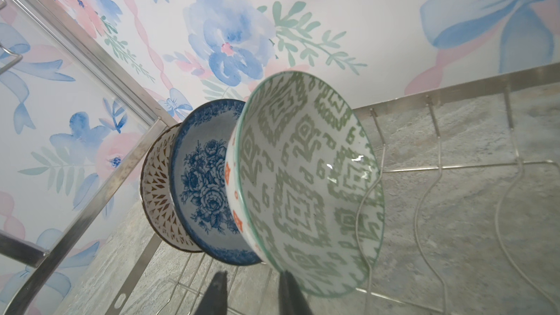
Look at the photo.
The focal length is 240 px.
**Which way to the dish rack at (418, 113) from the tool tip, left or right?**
Right

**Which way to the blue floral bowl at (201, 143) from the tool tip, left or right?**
Left

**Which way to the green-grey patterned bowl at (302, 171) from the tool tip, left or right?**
Right

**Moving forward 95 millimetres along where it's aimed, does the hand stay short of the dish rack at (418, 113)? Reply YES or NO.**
YES

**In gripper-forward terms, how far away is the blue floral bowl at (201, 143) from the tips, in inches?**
4.6 inches

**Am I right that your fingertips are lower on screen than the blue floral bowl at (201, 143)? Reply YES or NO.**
YES

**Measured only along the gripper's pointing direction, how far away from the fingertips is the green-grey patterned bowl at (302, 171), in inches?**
3.4 inches

